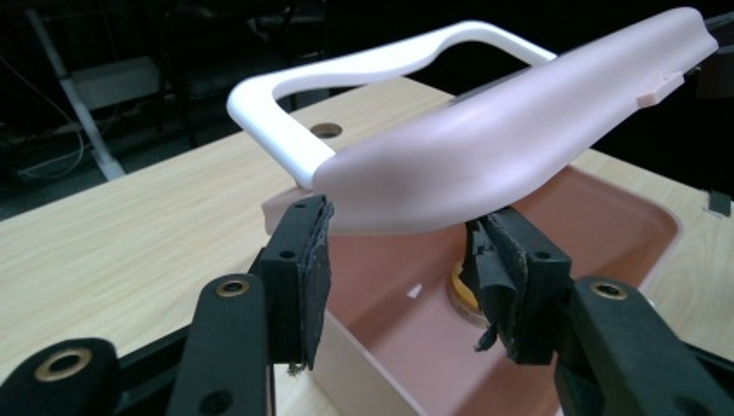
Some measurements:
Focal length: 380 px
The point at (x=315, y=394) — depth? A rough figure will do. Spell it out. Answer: Eleven inches
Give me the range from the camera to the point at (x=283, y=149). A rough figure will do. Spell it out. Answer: Six inches
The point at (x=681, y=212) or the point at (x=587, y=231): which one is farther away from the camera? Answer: The point at (x=681, y=212)
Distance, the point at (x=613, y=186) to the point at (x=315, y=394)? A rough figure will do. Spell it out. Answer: Ten inches
